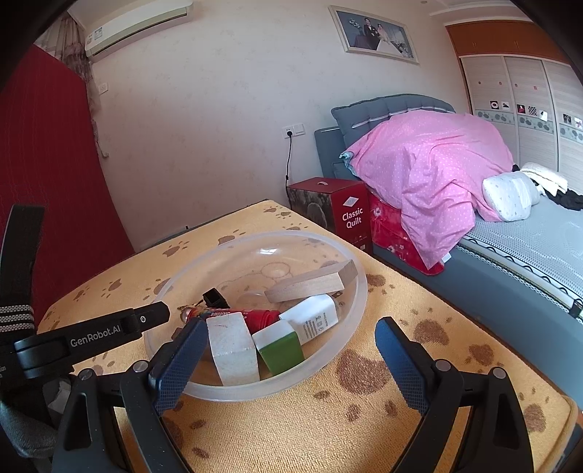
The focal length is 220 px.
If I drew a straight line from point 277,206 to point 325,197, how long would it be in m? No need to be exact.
0.76m
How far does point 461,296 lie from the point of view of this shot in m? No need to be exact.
0.86m
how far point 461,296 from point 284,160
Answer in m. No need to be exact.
1.44m
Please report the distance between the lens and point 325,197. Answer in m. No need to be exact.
1.20m
